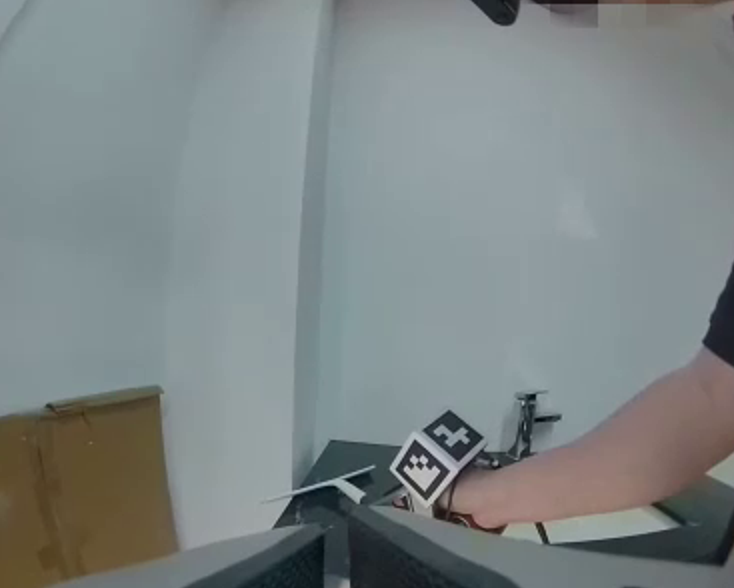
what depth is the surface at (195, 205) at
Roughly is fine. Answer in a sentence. The camera sees the surface at (195, 205) at a depth of 66 cm.
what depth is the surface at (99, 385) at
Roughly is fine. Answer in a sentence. The camera sees the surface at (99, 385) at a depth of 42 cm.
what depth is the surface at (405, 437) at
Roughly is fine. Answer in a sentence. The camera sees the surface at (405, 437) at a depth of 73 cm.
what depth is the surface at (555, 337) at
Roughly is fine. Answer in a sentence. The camera sees the surface at (555, 337) at a depth of 75 cm.
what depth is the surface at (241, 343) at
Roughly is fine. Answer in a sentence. The camera sees the surface at (241, 343) at a depth of 60 cm.
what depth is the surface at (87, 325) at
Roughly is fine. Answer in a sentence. The camera sees the surface at (87, 325) at a depth of 41 cm.
